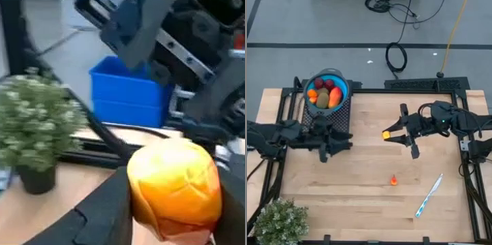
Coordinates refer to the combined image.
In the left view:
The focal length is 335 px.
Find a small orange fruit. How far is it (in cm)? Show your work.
Position in the image: (176, 183)
Endpoints: (168, 138), (183, 244)
Span in the image = sqrt((183 - 168)^2 + (244 - 138)^2) = 107 px
True span ≈ 2.9 cm
Depth = focal length * true span / span in the image = 335 * 2.9 / 107 = 9.1 cm
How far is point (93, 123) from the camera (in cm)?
64.9
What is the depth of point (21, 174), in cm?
60.0
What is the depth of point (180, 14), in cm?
26.8
